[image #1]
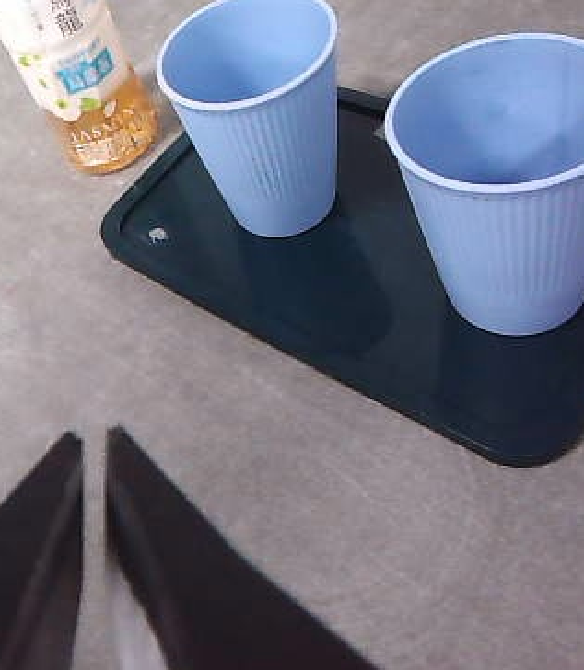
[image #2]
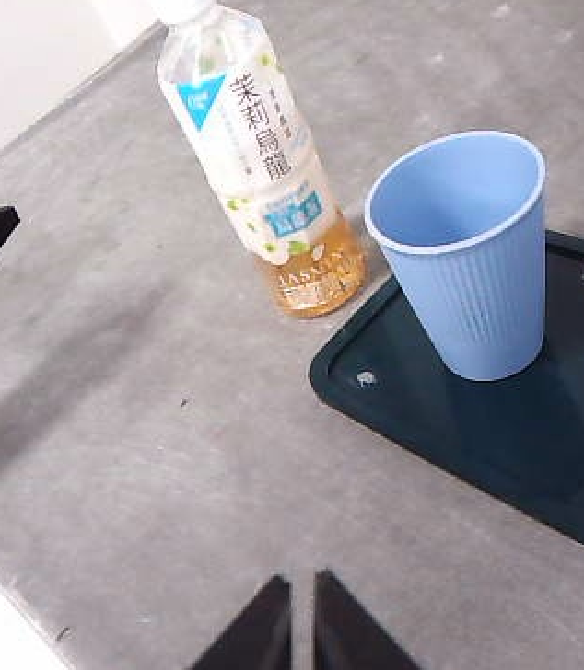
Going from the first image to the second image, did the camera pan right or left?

left

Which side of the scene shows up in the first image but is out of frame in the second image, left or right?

right

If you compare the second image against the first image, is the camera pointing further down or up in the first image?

down

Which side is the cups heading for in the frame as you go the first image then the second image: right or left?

right

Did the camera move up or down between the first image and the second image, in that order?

up

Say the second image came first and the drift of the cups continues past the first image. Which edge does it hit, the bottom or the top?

the top

